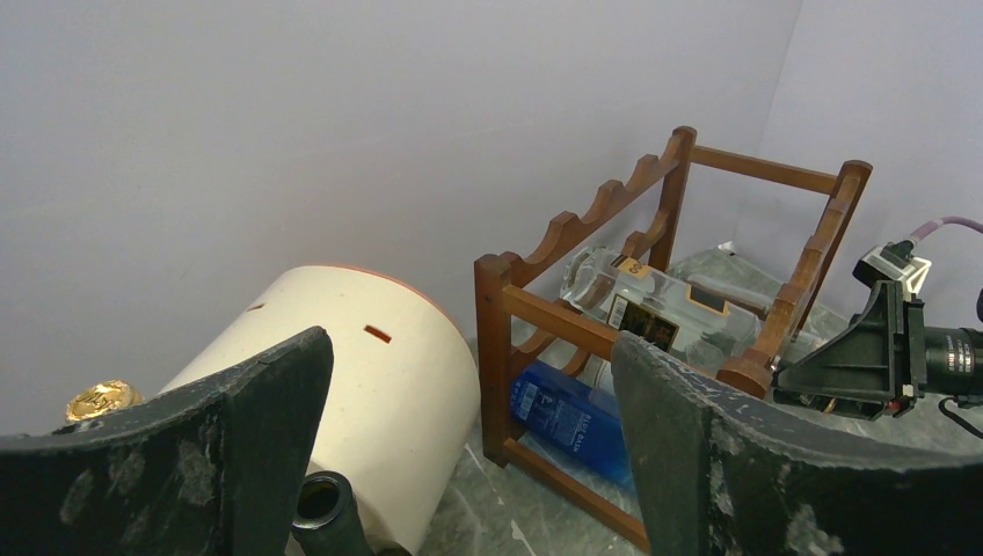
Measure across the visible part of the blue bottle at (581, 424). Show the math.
Real size ≈ 7.5 cm
Edge pixels: (565, 451), (602, 391)
Size in the image = √((602 − 565)² + (451 − 391)²) = 70 px
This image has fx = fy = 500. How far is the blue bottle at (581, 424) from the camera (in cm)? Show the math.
Distance = focal length × real size ÷ size in the image = 500 × 7.5 ÷ 70 = 53.6 cm
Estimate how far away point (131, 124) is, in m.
0.432
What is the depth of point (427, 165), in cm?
58.2
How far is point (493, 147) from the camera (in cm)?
61.2
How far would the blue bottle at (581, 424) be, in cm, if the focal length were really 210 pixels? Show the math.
Distance = focal length × real size ÷ size in the image = 210 × 7.5 ÷ 70 = 22.5 cm
